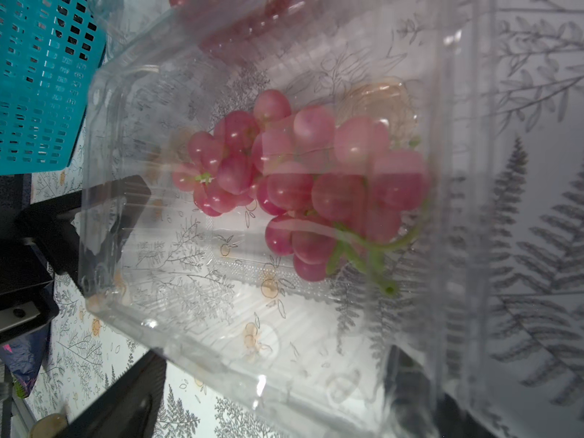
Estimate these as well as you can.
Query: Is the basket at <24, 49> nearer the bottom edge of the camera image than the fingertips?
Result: no
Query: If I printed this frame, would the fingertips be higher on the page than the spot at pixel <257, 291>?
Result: no
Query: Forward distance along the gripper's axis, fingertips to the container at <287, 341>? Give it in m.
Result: approx. 0.035 metres
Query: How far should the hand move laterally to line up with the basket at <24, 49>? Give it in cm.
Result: left by 24.7 centimetres
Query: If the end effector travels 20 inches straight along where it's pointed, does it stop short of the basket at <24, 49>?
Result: no
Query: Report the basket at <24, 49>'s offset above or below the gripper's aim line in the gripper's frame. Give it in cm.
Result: up by 12.1 centimetres
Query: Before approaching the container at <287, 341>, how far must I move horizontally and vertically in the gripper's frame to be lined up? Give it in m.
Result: right by 0.009 metres, down by 0.034 metres
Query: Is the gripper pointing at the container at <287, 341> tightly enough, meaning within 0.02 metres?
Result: no
